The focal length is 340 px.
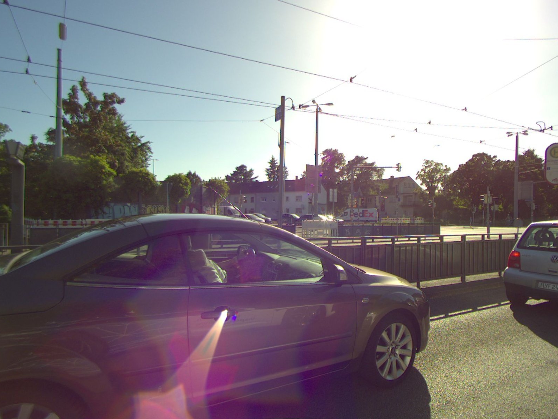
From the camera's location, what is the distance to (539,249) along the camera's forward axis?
5.22m

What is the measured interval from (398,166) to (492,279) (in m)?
31.3

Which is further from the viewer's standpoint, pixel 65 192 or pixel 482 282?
pixel 65 192

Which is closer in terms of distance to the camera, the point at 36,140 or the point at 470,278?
the point at 470,278

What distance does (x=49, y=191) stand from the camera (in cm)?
1965

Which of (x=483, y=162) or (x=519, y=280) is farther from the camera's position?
(x=483, y=162)

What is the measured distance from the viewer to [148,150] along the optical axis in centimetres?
5200

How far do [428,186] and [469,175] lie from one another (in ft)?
29.7

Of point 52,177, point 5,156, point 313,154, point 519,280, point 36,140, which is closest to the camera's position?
point 519,280

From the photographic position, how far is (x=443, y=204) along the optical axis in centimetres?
5956

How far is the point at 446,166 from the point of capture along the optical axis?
236 ft

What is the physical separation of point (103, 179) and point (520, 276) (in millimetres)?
22014

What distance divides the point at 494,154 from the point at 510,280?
84635 mm

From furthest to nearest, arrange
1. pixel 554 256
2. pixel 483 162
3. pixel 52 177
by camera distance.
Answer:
pixel 483 162 > pixel 52 177 > pixel 554 256

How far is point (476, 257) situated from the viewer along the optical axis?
7568 millimetres

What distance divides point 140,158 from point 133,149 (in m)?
3.37

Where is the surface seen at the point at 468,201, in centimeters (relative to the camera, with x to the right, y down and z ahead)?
(3865, -156, 6831)

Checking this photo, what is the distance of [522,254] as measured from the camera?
5.41 meters

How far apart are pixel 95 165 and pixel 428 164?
69.9 m

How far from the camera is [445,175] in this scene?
7817 cm

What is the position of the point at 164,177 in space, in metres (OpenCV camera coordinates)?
(-7.98, -2.18, 24.48)

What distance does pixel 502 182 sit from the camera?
59.8 m

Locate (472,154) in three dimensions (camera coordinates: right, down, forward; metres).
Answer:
(38.87, -10.51, 67.35)
